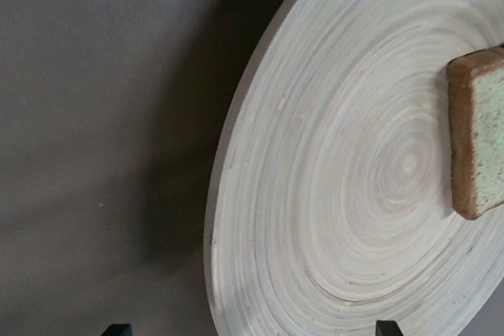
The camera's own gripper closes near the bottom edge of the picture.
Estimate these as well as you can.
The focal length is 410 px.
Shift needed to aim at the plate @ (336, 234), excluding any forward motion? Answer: right: 0.042 metres, up: 0.021 metres
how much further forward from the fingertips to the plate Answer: 0.077 metres
